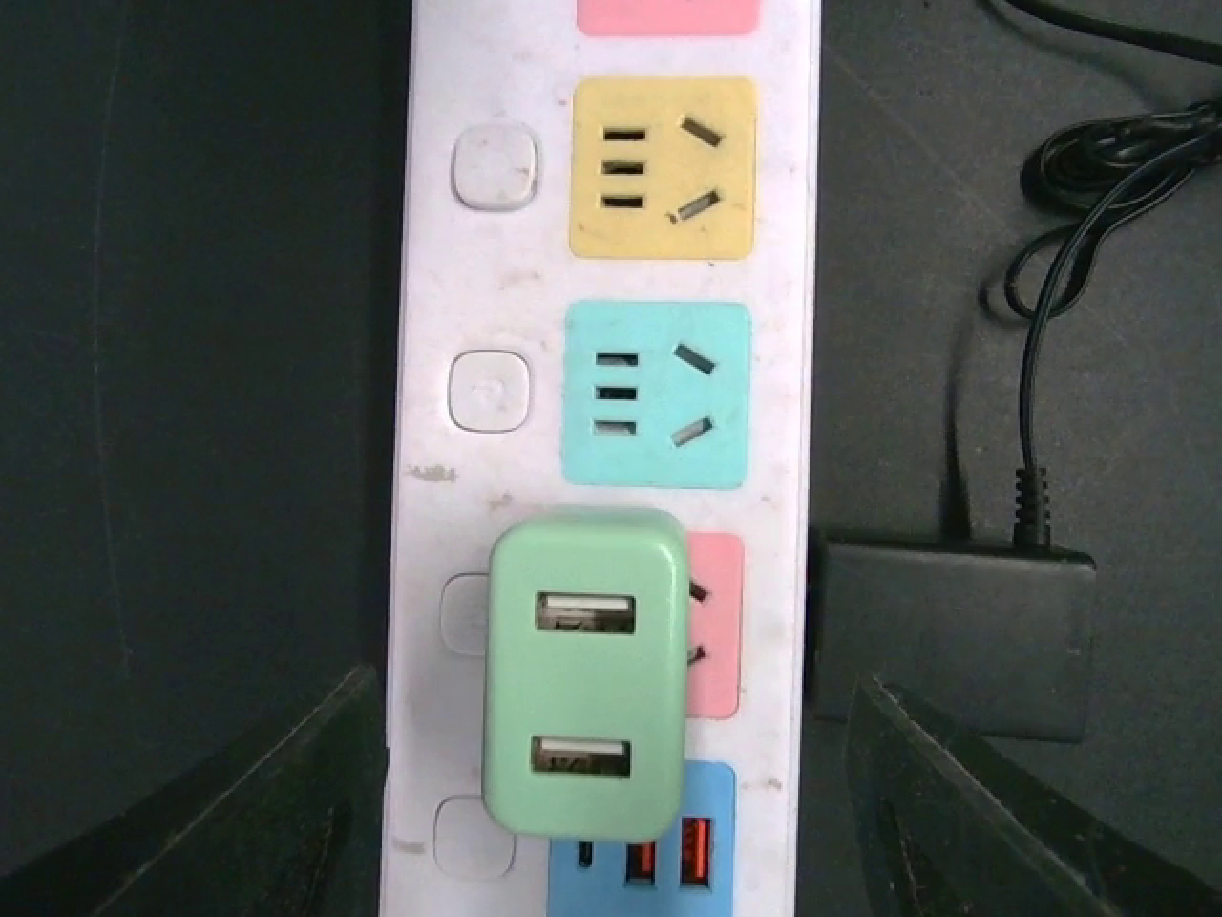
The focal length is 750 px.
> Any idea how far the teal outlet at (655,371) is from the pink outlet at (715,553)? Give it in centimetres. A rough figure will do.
3
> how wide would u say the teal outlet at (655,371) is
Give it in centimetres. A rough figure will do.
3
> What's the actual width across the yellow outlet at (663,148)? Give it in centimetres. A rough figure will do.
3
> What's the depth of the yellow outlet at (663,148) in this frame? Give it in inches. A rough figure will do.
5
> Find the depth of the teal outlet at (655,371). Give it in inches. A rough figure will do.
5
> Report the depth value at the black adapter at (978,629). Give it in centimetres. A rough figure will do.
14
